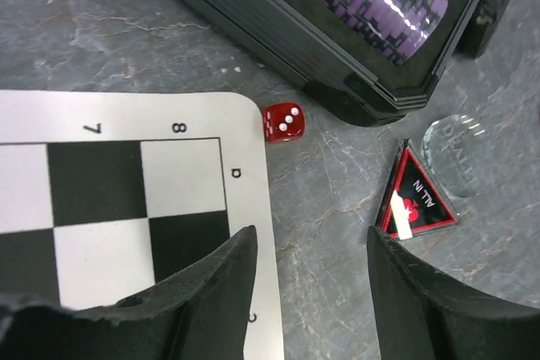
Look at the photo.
less depth (the red die vs the red-black triangle marker):
the red die
width of the red die in scene:
2.1 centimetres
direct distance the red-black triangle marker at 429,215–the red die at 284,116:
11.2 centimetres
